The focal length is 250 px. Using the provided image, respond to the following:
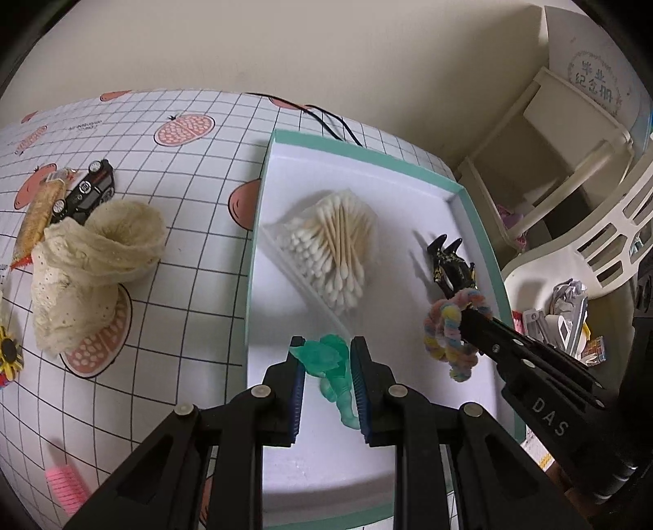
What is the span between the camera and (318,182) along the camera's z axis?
21.5 cm

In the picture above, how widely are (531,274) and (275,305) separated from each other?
31.7 cm

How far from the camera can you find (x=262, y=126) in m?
0.238

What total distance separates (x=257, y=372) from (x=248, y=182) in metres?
0.152

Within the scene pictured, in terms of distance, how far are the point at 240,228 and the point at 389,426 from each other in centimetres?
15.9

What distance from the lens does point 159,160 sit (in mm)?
175

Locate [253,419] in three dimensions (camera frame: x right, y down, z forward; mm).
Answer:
(-22, 42, 65)

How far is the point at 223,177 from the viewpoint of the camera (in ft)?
0.621

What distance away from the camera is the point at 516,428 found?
0.155m

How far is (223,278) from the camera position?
0.505ft

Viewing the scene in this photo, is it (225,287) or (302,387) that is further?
(225,287)

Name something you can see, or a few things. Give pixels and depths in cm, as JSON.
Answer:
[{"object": "teal-rimmed tray", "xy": [465, 196], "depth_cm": 25.6}]

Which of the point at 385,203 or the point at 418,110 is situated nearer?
the point at 385,203

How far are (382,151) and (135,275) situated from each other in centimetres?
30.6

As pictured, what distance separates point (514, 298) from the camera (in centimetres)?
26.2

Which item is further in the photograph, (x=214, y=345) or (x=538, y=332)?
(x=538, y=332)

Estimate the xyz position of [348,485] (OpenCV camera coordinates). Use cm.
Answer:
(1.4, 12.9, 11.8)

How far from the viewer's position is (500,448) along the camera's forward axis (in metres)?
0.047
